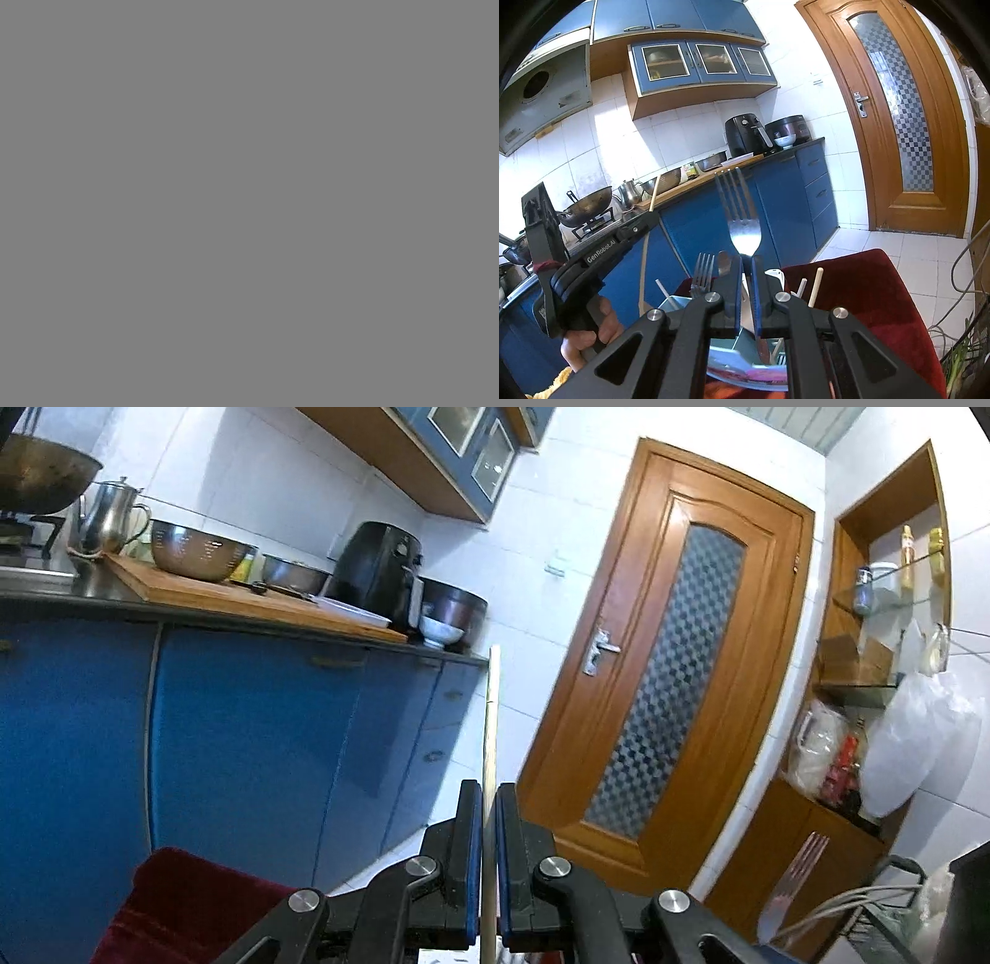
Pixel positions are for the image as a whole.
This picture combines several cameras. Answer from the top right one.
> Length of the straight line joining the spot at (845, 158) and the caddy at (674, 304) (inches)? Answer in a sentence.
The caddy at (674, 304) lies at a distance from the spot at (845, 158) of about 56.0 inches.
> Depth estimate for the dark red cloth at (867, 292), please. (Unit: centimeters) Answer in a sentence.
The dark red cloth at (867, 292) lies at roughly 27.6 centimeters from the camera.
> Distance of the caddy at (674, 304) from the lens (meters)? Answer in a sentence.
The camera is separated from the caddy at (674, 304) by 0.241 meters.
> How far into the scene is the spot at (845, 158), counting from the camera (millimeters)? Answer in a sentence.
The spot at (845, 158) sits 1233 millimeters from the camera.
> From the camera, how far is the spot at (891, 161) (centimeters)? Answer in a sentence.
In this image, the depth of the spot at (891, 161) is roughly 96.4 centimeters.
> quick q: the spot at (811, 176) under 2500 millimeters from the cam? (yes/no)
yes
